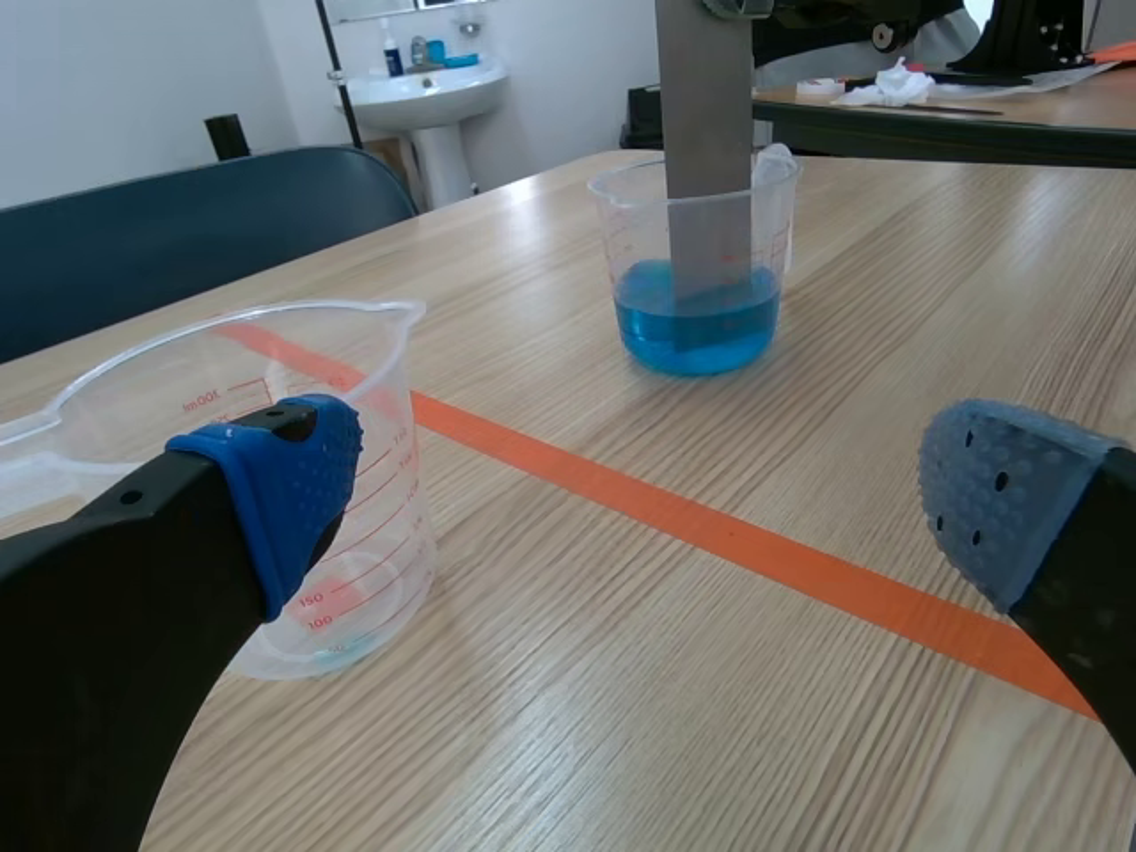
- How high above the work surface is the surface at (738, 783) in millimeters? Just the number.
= 0
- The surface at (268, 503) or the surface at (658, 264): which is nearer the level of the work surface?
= surface at (658, 264)
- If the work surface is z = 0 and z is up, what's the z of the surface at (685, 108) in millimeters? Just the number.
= 115
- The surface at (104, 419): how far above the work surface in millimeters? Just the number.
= 75
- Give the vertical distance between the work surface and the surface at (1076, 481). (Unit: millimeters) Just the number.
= 106
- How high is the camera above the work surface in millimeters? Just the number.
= 156
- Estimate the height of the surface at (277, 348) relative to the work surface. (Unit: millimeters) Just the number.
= 74
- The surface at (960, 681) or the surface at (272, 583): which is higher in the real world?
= surface at (272, 583)
